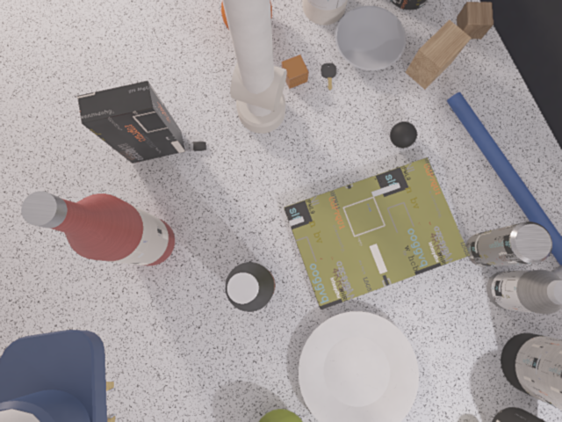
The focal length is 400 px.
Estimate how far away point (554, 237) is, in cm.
61.6
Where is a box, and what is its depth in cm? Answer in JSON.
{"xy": [132, 121], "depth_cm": 51.7}
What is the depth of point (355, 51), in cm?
69.0
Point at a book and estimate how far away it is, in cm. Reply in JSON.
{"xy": [375, 233], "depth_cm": 62.5}
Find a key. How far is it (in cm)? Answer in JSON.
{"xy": [328, 73], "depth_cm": 68.4}
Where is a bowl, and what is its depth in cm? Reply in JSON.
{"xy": [371, 38], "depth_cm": 69.5}
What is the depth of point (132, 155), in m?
0.625
